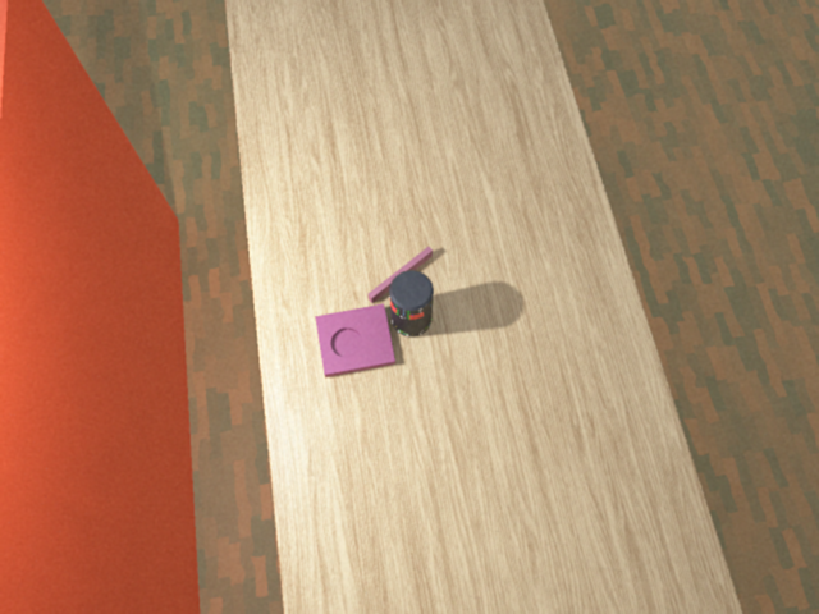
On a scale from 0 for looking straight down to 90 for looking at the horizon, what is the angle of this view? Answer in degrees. 22
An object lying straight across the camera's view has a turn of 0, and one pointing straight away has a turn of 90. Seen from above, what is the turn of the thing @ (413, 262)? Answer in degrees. 41
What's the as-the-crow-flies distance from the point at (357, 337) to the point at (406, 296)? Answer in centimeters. 14.0
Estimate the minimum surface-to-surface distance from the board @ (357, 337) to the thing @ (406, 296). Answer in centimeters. 0.7
